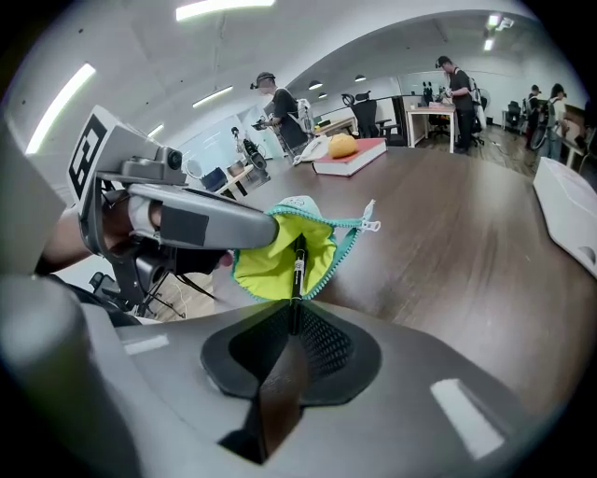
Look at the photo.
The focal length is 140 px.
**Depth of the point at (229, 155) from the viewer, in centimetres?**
391.0 centimeters.

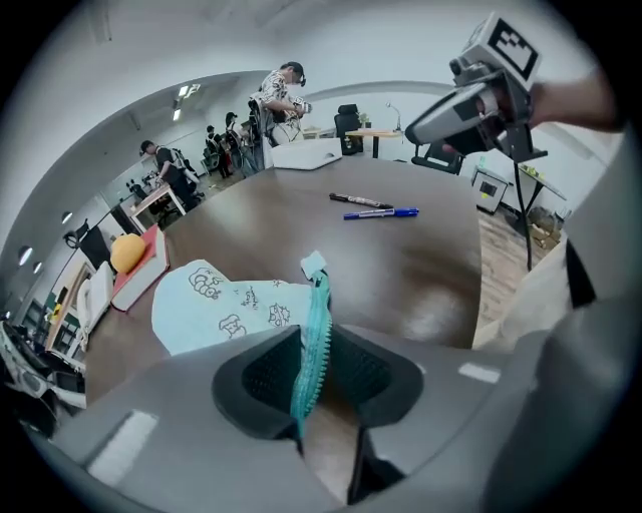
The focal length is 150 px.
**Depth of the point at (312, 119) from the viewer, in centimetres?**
247.1 centimeters.

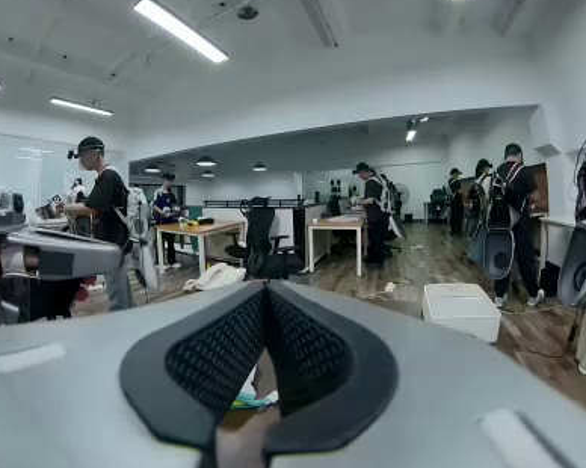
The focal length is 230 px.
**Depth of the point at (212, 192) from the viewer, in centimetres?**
561.9 centimeters.

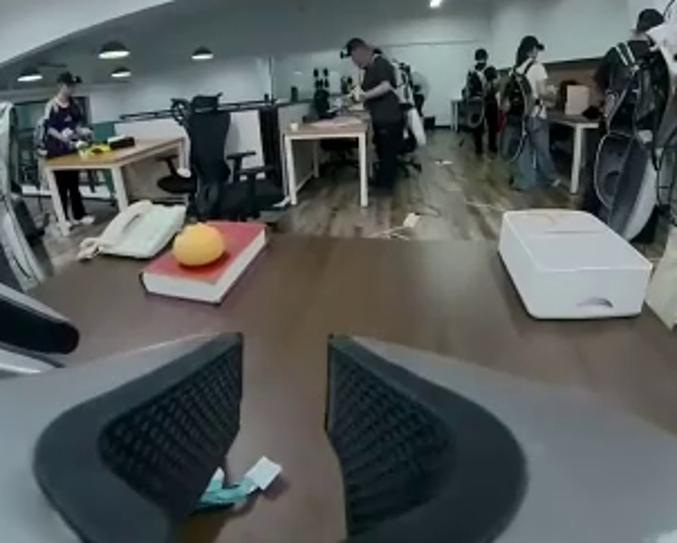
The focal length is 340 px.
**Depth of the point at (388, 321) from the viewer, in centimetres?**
55.9 centimeters.

